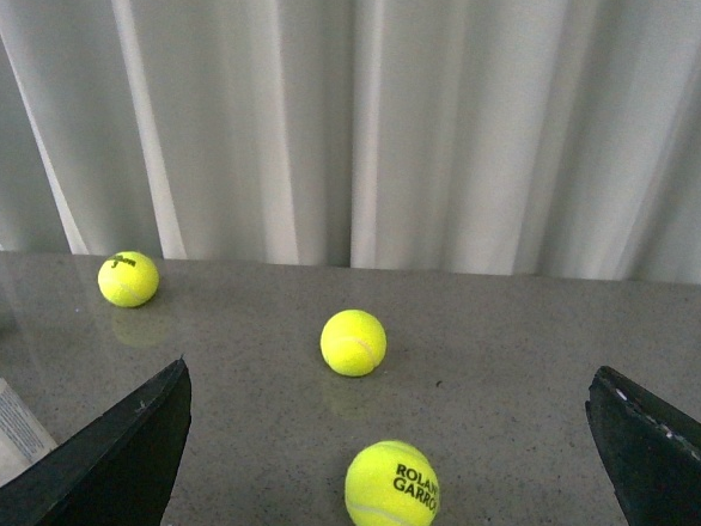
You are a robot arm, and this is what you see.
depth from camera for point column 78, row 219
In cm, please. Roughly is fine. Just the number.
68
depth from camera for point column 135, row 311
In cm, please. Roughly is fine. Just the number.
59
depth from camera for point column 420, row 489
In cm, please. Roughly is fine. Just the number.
32
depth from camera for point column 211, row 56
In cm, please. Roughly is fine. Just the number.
58
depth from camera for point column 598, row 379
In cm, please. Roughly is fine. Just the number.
10
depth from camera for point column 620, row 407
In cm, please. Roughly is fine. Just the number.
9
